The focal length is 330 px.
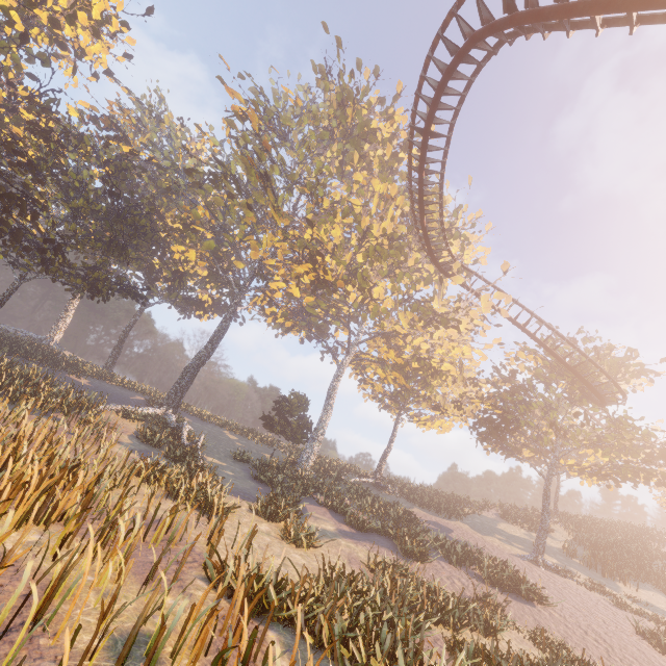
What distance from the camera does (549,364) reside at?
28.9 metres

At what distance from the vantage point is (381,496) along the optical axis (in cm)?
3170

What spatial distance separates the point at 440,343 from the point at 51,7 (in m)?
47.3

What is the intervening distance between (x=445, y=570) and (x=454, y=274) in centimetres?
2147

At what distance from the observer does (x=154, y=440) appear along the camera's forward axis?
20766 mm

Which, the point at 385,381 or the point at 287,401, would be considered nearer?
the point at 287,401

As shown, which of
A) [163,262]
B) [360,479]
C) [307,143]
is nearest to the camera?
[307,143]

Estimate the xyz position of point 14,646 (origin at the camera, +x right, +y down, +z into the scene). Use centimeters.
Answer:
(-350, 344, 365)

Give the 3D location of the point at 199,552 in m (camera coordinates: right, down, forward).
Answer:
(-3.64, 5.97, 9.07)

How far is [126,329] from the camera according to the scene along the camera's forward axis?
1636 inches

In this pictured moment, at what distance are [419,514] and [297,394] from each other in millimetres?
15287

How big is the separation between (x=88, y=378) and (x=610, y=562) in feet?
169

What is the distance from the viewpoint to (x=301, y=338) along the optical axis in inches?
1567

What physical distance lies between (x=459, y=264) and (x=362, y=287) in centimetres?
870

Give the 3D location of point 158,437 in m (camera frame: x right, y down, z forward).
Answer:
(-10.90, 6.54, 20.83)

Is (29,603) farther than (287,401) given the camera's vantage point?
No

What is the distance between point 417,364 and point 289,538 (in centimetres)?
2346

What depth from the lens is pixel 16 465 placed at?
29.8 ft

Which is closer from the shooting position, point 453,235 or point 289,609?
point 289,609

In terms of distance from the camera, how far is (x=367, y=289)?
30.0 meters

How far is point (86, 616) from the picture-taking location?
4.88 meters

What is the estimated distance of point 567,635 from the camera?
14.9 metres

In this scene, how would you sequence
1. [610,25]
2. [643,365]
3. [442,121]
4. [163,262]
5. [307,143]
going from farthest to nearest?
[163,262] > [643,365] > [307,143] > [442,121] > [610,25]
